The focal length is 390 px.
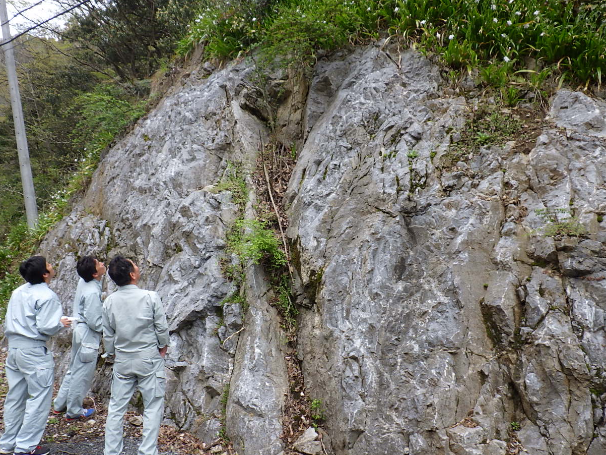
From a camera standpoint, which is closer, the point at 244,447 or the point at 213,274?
the point at 244,447

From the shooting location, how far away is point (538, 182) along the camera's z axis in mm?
4267

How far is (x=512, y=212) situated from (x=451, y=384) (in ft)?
6.32

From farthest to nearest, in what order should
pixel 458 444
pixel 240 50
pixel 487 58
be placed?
pixel 240 50 > pixel 487 58 > pixel 458 444

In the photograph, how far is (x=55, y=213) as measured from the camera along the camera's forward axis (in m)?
10.5

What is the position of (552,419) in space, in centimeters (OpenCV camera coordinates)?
(216, 167, 343)

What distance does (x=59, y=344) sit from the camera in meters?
6.82

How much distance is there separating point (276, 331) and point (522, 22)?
5301 mm

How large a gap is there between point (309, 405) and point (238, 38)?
23.6ft

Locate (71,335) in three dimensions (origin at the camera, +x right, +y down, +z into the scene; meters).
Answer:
(-4.03, 1.87, 6.73)

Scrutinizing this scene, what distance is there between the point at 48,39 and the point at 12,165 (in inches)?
201

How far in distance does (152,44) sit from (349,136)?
996 centimetres

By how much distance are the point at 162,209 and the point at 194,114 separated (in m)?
2.18

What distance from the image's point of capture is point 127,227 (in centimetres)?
739

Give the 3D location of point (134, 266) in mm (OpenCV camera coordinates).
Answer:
(-1745, 400, 4023)

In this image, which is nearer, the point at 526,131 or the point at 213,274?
the point at 526,131

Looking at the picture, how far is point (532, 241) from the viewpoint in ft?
13.2

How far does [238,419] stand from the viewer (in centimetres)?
437

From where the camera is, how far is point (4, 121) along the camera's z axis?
1543 centimetres

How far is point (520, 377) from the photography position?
3634mm

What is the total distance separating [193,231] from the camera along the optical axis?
243 inches

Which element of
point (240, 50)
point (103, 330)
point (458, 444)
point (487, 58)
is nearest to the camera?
point (458, 444)
